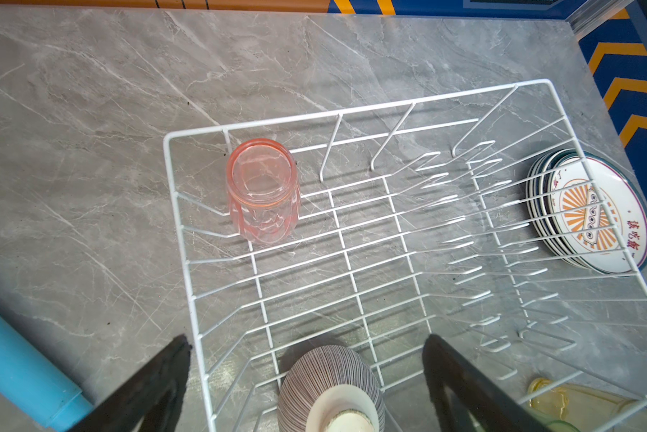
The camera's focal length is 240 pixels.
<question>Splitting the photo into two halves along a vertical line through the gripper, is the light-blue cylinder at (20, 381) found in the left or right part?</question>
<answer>left</answer>
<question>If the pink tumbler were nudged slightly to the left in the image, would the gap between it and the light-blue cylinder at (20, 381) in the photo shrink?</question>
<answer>yes</answer>
